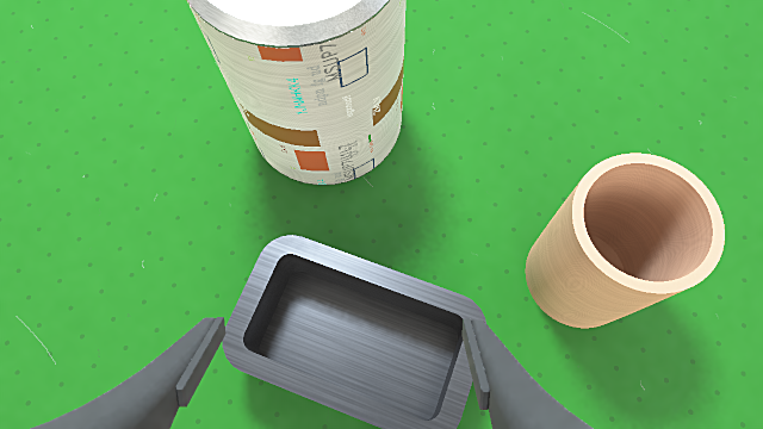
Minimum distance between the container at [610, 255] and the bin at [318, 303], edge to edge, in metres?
0.030
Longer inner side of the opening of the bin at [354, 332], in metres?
0.077
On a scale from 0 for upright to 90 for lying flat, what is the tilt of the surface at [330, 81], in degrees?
0
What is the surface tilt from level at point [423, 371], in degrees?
0
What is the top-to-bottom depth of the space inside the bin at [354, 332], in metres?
0.027
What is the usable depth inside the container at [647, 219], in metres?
0.069
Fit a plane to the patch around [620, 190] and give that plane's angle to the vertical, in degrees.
0
